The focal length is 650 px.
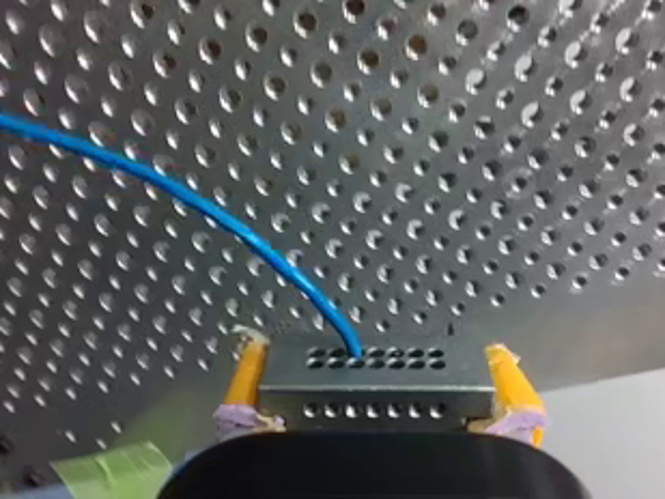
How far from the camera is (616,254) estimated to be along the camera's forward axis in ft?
0.99

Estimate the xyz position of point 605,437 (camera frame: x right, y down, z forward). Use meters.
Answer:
(0.158, 0.109, 0.364)

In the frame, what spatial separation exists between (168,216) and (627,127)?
20.7 centimetres

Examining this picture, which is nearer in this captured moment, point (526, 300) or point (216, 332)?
point (526, 300)

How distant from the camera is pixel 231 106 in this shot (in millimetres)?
281

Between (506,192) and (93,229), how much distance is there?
19.3 centimetres

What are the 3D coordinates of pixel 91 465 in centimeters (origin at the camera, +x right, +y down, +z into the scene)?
(-14.6, 13.2, 40.1)

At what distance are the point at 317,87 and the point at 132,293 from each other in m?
0.14

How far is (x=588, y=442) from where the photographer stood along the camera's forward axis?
0.37 m

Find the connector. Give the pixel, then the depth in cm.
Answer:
[373, 403], 11.1 cm

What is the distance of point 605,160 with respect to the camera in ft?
0.91

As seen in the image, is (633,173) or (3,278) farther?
(3,278)

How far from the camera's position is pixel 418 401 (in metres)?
0.11

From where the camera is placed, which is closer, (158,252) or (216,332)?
(158,252)

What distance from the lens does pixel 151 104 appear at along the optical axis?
0.917ft

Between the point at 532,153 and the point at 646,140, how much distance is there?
48 millimetres

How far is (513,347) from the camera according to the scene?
33.4 centimetres

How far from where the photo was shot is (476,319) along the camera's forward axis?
0.33 meters
